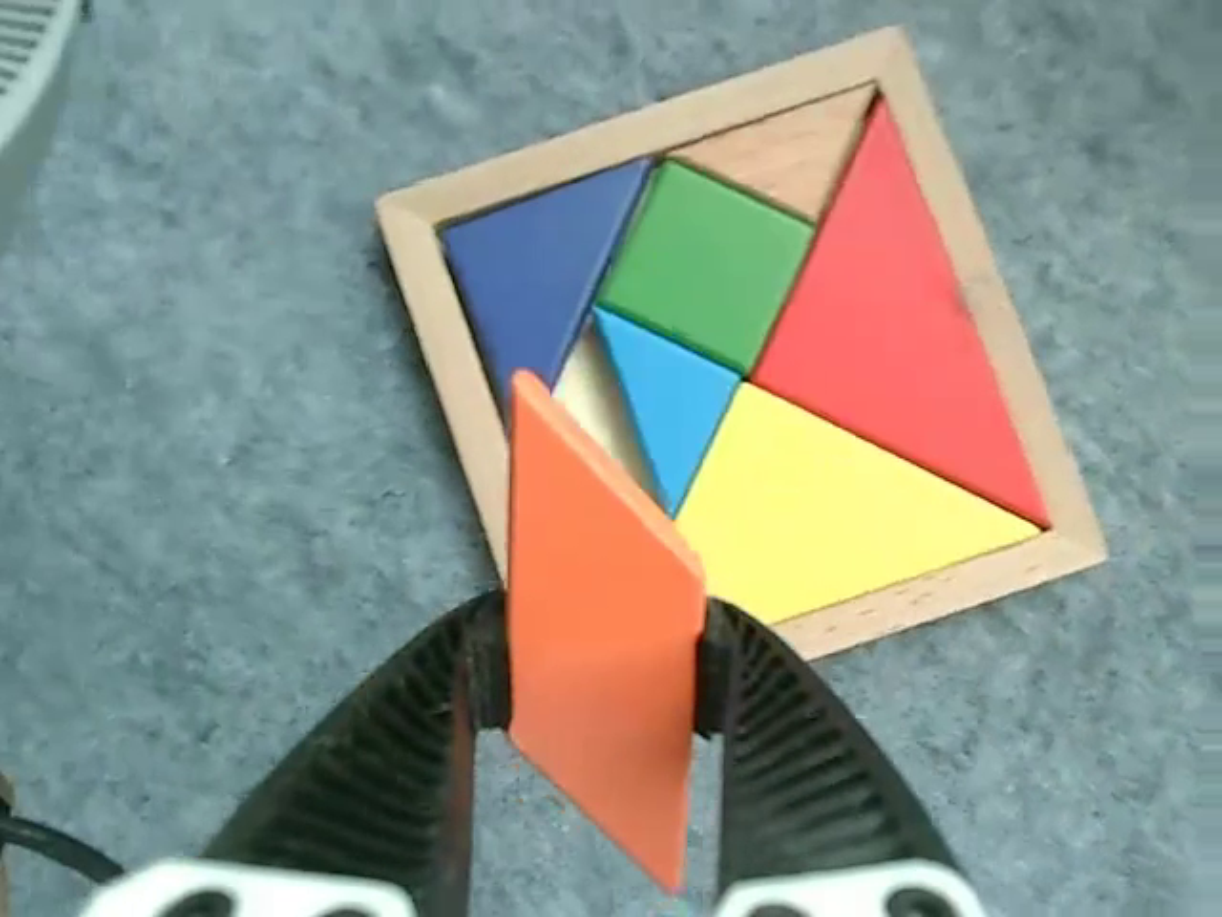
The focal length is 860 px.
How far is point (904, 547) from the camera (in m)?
0.176
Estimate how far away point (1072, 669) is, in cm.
18.4
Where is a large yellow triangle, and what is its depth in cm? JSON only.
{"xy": [804, 516], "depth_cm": 17.6}
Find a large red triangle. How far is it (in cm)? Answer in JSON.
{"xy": [875, 348], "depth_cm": 17.9}
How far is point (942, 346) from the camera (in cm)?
17.9
